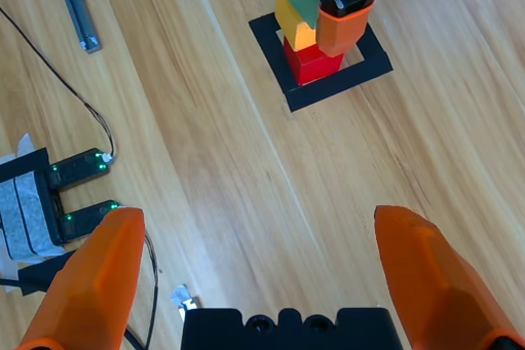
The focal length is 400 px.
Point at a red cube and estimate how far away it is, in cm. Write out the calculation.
Position in the image: (311, 66)
Opposite edges: (288, 60), (338, 70)
Size in pixels = √((338 - 288)² + (70 - 60)²) = 51 px
Real size ≈ 4.8 cm
Distance = focal length · real size / size in pixels = 400 · 4.8 / 51 = 37.6 cm
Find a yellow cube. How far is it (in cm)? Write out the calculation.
Position in the image: (298, 31)
Opposite edges: (275, 1), (309, 46)
Size in pixels = √((309 - 275)² + (46 - 1)²) = 56 px
Real size ≈ 4.4 cm
Distance = focal length · real size / size in pixels = 400 · 4.4 / 56 = 31.4 cm
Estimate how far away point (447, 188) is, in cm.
34.8
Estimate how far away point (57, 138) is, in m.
0.386
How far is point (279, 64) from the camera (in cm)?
37.9
